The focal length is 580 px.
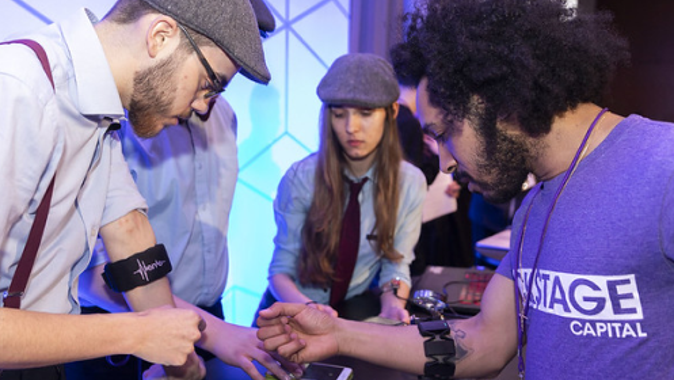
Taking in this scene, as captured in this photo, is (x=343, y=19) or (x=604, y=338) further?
(x=343, y=19)

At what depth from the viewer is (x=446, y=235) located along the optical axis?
3965 millimetres

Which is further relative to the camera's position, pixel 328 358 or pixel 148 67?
pixel 328 358

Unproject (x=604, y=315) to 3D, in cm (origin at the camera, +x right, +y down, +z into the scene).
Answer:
(48, 23, 107)

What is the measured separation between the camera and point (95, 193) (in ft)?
4.03

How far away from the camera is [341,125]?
238 centimetres

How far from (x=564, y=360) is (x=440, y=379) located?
362 millimetres

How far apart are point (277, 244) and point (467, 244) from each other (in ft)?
7.22

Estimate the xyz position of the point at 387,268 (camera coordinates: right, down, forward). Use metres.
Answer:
(0.21, 0.33, 2.43)

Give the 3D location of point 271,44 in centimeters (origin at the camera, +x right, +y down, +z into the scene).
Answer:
(-35, -79, 316)

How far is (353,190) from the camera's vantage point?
244cm

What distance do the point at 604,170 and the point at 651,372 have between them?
0.37m

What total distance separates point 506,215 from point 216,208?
2.58 m

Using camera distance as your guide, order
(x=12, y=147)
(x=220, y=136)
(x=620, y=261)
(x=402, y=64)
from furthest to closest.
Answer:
(x=220, y=136) → (x=402, y=64) → (x=620, y=261) → (x=12, y=147)

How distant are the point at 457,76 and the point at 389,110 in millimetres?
1140

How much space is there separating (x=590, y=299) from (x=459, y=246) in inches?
122

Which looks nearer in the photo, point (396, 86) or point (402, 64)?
point (402, 64)

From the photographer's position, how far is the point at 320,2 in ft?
11.8

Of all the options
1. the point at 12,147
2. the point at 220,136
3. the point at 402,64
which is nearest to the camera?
the point at 12,147

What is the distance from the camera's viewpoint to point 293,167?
2.51m

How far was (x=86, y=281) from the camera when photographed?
158 cm

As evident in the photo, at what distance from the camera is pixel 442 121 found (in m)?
1.39

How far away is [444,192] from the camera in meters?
3.92
